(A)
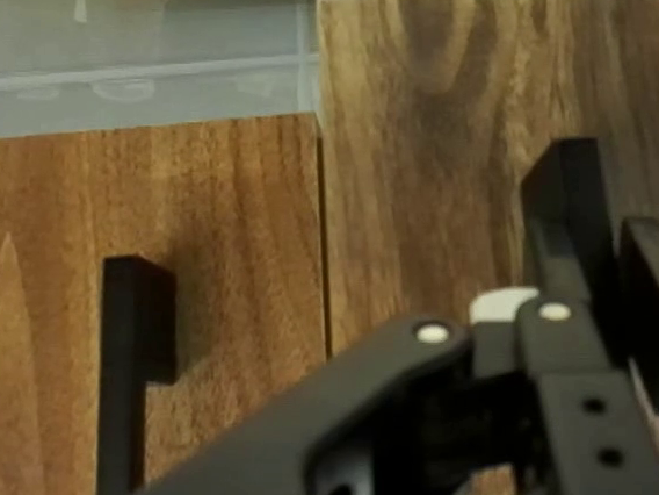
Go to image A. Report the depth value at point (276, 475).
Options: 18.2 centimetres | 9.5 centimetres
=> 9.5 centimetres
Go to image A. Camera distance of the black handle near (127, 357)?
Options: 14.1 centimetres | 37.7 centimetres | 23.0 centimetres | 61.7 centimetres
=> 23.0 centimetres
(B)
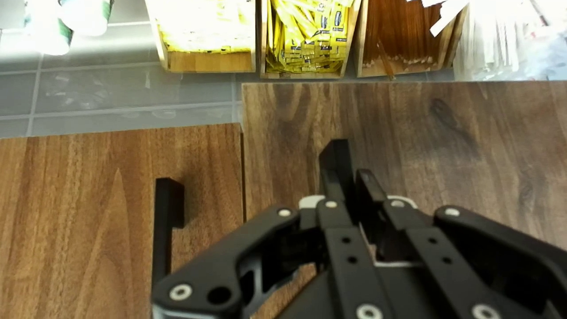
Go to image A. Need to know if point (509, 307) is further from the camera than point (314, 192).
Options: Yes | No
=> No
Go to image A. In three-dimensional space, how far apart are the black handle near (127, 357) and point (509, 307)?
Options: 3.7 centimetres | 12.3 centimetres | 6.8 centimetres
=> 12.3 centimetres
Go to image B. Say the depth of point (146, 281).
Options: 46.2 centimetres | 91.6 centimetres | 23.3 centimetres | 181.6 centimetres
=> 23.3 centimetres
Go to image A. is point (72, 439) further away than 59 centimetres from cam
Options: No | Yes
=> No
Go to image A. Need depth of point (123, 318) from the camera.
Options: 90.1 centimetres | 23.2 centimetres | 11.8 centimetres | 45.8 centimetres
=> 23.2 centimetres
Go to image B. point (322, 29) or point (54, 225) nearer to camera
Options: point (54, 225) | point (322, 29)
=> point (54, 225)
